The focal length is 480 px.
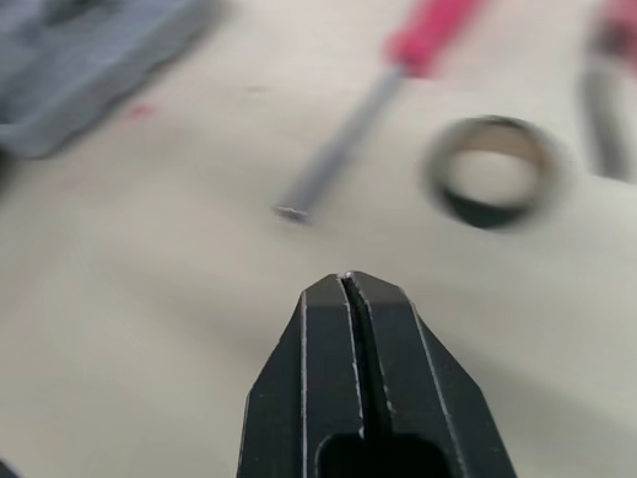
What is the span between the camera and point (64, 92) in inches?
7.75

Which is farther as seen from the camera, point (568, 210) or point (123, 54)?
point (123, 54)

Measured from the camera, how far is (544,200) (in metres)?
0.178

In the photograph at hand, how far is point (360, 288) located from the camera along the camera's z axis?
3.20 inches

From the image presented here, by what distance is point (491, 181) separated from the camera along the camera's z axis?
183 millimetres

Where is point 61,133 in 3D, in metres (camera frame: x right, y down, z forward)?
(-0.106, -0.043, 0.196)

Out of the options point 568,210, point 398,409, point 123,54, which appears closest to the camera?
point 398,409

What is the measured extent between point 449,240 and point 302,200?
5.5 cm

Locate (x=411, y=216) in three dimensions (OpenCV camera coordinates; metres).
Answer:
(0.033, -0.008, 0.176)

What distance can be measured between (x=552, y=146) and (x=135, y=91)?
17.9 cm

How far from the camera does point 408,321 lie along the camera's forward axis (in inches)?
2.83

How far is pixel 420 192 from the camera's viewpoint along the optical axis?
0.597ft

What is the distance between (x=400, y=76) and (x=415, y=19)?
43 mm

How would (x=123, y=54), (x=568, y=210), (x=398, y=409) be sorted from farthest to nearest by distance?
(x=123, y=54) > (x=568, y=210) > (x=398, y=409)

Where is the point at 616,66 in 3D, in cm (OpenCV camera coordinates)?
(12.8, -7.4, 21.6)

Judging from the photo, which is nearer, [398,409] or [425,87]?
[398,409]

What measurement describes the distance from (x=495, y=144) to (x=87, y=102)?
168 millimetres

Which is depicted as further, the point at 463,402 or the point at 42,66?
the point at 42,66

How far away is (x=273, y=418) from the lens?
59 millimetres

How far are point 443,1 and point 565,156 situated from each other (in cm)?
9.3

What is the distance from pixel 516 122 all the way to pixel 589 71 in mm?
47

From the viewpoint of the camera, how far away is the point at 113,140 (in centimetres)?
20.3

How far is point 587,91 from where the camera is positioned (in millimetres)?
208
